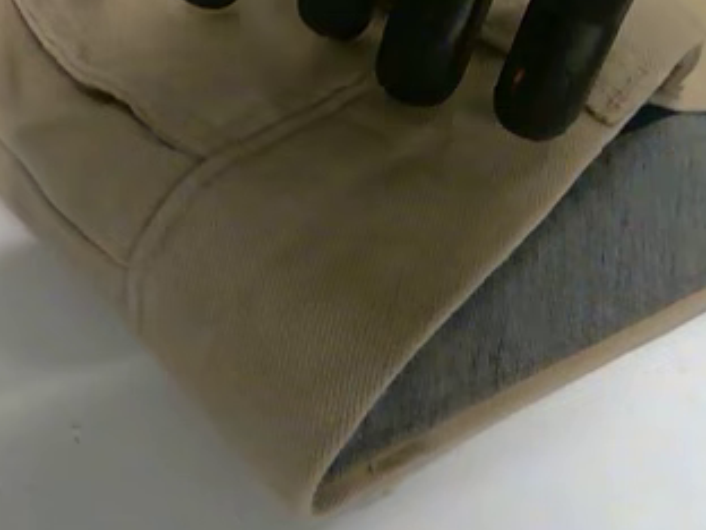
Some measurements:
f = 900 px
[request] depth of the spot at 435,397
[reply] Approximately 0.170 m
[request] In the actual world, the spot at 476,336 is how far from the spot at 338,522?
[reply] Approximately 0.045 m
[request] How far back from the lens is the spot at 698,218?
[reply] Approximately 0.213 m
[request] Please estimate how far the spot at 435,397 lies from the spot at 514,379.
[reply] Approximately 0.017 m
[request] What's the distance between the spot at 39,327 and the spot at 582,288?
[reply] Approximately 0.110 m
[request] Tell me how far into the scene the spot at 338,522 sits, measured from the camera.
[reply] Approximately 0.159 m
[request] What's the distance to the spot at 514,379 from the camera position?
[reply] Approximately 0.178 m
